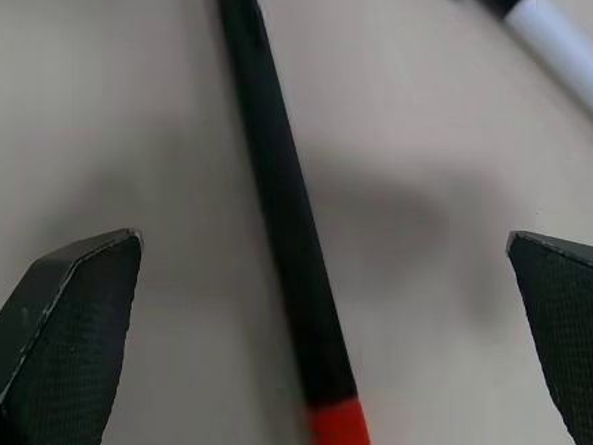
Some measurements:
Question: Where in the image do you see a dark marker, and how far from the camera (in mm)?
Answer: (x=284, y=186), 111 millimeters

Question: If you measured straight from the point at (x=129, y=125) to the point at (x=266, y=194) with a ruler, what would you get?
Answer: roughly 33 millimeters

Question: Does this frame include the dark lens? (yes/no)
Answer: no

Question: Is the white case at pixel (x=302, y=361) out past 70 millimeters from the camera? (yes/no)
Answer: no white case in view

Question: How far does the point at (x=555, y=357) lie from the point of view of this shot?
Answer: roughly 88 millimeters

